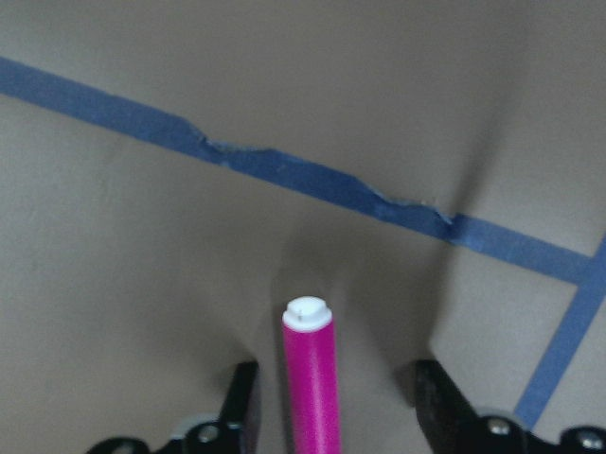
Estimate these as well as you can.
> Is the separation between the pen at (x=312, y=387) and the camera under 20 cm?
Yep.
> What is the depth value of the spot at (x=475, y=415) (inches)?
The depth is 4.5 in.
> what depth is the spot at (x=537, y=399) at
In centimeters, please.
Depth: 15.1 cm.
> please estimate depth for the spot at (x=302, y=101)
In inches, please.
Somewhere near 5.0 in.
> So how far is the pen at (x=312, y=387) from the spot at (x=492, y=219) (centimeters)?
Around 7.6 cm.
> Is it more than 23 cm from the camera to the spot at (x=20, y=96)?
Nope.
